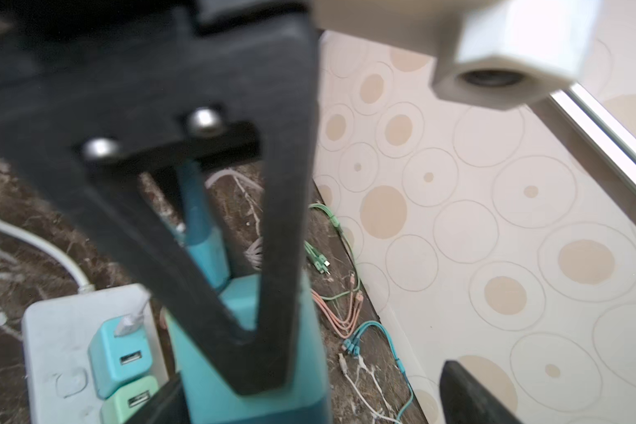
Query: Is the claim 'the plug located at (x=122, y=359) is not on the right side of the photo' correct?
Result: yes
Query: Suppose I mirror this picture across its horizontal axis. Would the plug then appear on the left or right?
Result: left
